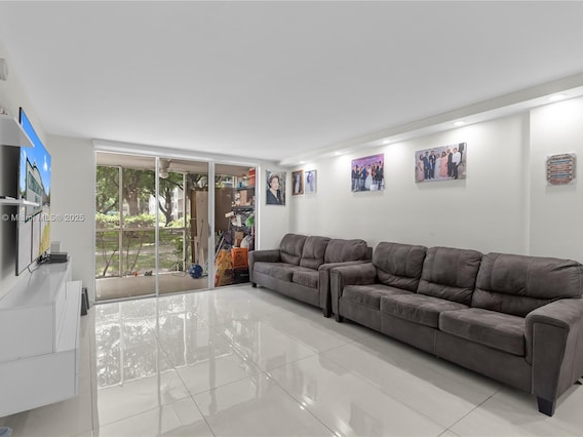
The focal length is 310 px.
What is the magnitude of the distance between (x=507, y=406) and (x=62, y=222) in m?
5.44

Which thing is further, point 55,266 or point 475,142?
point 475,142

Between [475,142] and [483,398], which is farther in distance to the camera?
[475,142]

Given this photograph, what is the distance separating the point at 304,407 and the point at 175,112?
3.13 m

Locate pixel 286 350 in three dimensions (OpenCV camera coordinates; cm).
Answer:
(-5, 135, 318)

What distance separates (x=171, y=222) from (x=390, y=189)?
380 cm

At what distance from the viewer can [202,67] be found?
243 cm

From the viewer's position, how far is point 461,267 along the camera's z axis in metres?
3.41

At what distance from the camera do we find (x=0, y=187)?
1944 mm

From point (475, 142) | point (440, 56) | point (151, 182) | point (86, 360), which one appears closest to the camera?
point (440, 56)

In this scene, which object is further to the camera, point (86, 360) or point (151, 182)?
point (151, 182)

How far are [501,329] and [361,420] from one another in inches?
51.5

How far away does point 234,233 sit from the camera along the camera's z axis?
6191 millimetres

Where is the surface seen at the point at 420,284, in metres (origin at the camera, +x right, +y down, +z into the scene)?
(1.52, 0.78, 3.74)

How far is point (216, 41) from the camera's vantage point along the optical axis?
208cm

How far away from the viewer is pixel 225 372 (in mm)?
2700

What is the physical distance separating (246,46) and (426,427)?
2.80 metres

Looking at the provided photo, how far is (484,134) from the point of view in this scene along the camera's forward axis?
3611 mm

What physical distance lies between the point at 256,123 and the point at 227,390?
2930mm

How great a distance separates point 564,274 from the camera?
2.71 m

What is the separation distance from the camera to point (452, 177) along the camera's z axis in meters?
3.90

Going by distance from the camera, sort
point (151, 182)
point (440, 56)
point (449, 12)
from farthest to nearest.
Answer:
1. point (151, 182)
2. point (440, 56)
3. point (449, 12)

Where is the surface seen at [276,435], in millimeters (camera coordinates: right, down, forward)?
(-96, 1351, 1936)
